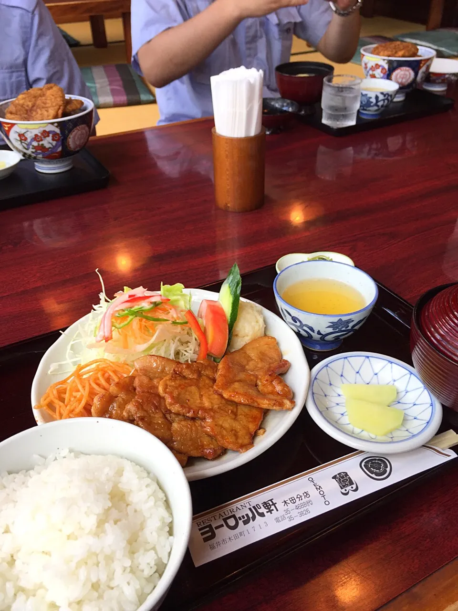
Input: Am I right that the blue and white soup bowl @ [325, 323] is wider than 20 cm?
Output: No.
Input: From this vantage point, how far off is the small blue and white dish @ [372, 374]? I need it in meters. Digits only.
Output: 0.575
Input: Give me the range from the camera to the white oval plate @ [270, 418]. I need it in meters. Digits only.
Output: 0.528
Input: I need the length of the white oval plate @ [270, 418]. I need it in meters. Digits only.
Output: 0.232
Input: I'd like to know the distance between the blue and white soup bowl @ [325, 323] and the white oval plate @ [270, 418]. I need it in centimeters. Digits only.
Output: 10.3
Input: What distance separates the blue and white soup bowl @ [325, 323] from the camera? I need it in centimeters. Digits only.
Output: 57.0
